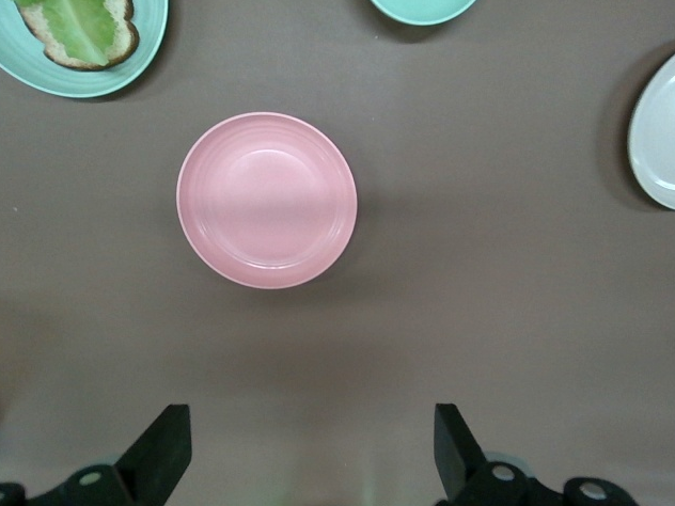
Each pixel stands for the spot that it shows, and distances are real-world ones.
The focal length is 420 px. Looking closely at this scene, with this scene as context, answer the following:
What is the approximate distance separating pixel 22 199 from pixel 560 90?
619mm

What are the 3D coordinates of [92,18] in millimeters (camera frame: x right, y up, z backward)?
(-228, 218, -385)

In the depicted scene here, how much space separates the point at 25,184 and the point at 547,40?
59.8 centimetres

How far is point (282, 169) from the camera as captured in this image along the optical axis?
47.1 centimetres

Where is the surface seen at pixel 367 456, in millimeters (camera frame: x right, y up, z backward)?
(44, -298, -600)

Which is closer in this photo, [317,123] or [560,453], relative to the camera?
[317,123]

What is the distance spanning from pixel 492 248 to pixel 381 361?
8.12 inches

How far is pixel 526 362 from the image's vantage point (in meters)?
0.565

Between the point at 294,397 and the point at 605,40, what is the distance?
1.859 ft

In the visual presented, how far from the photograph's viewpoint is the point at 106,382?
0.543m

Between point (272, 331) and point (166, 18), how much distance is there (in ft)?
1.193

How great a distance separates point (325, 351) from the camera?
1.789 feet

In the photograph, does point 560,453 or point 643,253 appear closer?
point 643,253

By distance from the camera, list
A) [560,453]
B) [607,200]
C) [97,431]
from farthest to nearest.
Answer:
[560,453]
[97,431]
[607,200]

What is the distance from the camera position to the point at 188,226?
466 millimetres

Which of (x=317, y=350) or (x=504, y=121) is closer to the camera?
(x=504, y=121)

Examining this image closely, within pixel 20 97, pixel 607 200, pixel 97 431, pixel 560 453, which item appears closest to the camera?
pixel 20 97

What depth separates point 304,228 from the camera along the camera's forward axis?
0.492 metres

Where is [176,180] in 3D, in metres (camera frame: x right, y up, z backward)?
(-0.183, 0.082, -0.472)

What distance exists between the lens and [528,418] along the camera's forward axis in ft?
1.949

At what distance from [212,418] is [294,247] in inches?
10.83

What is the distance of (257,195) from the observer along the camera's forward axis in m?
0.480

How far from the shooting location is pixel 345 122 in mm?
461
